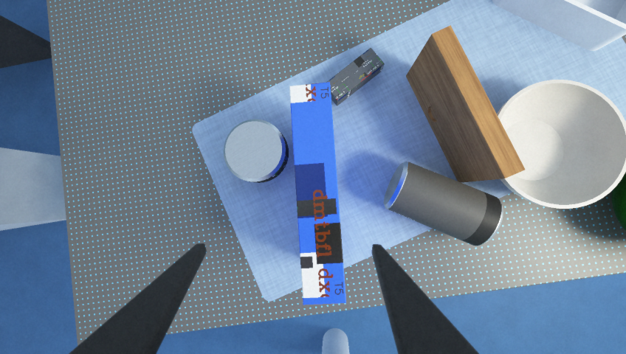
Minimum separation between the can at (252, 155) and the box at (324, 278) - 26 mm
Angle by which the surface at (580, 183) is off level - 54 degrees
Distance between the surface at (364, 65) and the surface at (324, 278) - 280 mm
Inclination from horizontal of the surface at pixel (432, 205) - 17 degrees
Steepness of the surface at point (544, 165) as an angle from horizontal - 0 degrees
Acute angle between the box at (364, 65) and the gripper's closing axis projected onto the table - 38 degrees
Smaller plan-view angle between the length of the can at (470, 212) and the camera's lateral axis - 23 degrees
